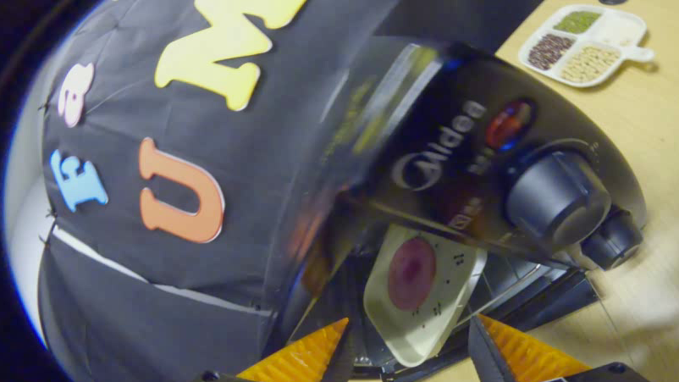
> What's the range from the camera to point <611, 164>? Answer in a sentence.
I'd say 0.069 m.
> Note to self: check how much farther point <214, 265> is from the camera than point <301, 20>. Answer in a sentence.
I'd say 0.216 m.
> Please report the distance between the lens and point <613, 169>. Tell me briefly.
About 0.070 m.
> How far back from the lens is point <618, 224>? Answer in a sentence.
Point <618, 224> sits about 0.078 m away.
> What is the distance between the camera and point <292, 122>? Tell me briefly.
Looks like 0.543 m.
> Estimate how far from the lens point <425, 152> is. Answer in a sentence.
Its depth is about 0.068 m.
